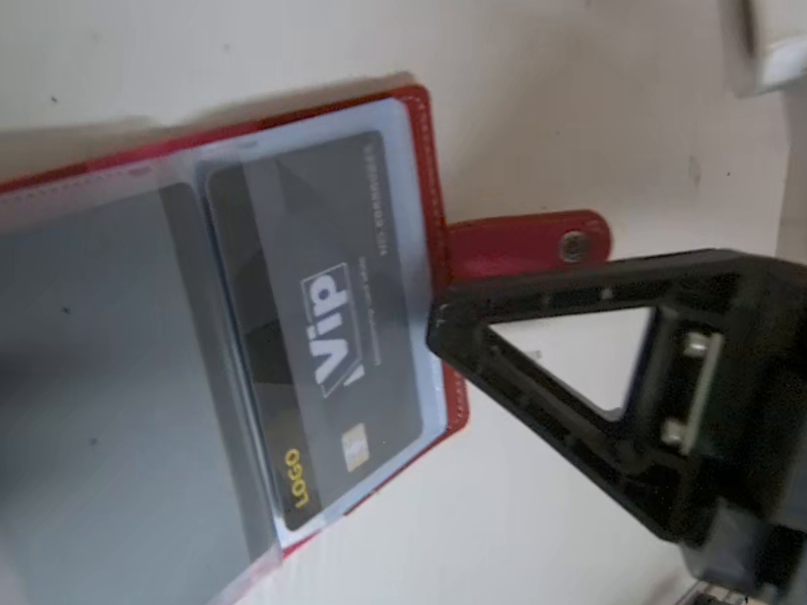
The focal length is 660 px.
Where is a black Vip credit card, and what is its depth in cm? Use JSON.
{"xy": [300, 206], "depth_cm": 16.1}
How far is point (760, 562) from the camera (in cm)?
15.2
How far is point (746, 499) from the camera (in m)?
0.154
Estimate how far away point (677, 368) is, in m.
0.171
